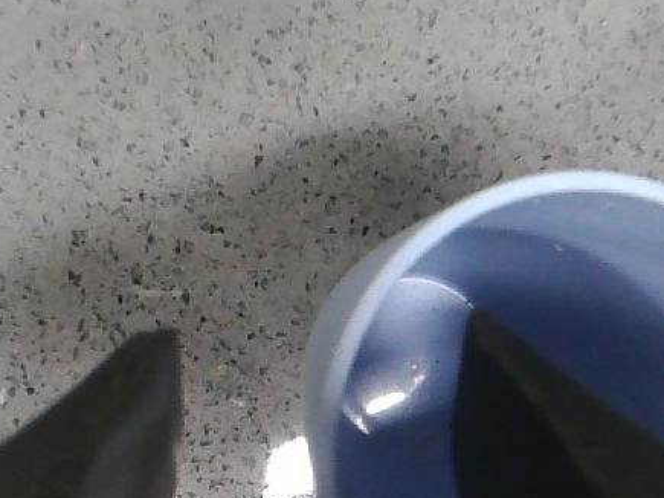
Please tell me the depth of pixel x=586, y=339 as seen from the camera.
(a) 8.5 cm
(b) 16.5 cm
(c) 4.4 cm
(b) 16.5 cm
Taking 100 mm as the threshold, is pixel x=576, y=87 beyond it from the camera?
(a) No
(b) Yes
(b) Yes
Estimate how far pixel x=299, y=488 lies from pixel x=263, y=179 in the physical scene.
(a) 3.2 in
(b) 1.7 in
(a) 3.2 in
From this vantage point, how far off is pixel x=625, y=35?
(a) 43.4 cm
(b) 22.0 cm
(b) 22.0 cm
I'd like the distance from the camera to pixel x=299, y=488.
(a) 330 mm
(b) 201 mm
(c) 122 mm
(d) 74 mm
(b) 201 mm
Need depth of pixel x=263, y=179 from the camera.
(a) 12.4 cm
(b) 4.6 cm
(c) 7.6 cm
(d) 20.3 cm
(d) 20.3 cm
